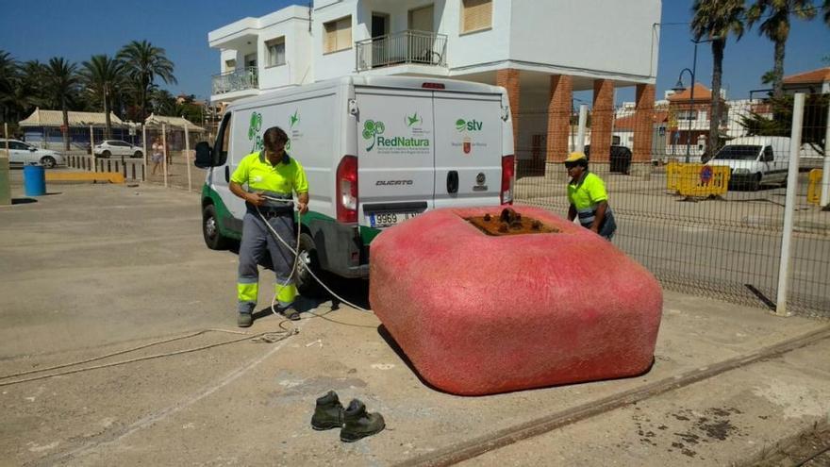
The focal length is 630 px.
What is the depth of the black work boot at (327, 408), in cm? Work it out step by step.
Edge pixels: (328, 391), (328, 430)
Actual span ≈ 22.3 cm
Span in the image = 430 - 391 = 39 px
Distance = focal length · actual span / span in the image = 630 · 22.3 / 39 = 360.2 cm
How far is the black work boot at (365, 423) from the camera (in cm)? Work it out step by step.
Edge pixels: (342, 420), (385, 420)
Actual span ≈ 24.2 cm
Span in the image = 385 - 342 = 43 px
Distance = focal length · actual span / span in the image = 630 · 24.2 / 43 = 354.6 cm
